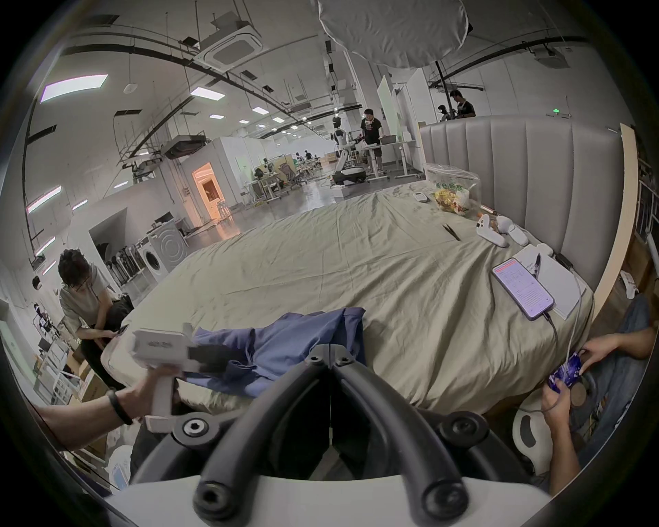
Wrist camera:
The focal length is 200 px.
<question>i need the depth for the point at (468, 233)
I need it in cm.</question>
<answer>around 49.2 centimeters</answer>
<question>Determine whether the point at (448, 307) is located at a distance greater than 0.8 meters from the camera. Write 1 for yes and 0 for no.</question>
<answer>0</answer>
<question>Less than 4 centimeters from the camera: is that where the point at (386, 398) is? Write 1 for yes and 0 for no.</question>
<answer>0</answer>
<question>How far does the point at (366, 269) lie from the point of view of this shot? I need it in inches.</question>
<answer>around 19.8 inches</answer>
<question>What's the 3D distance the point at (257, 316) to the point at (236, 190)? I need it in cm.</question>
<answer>around 718.8 centimeters</answer>
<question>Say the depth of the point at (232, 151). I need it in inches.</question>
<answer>around 227.7 inches</answer>
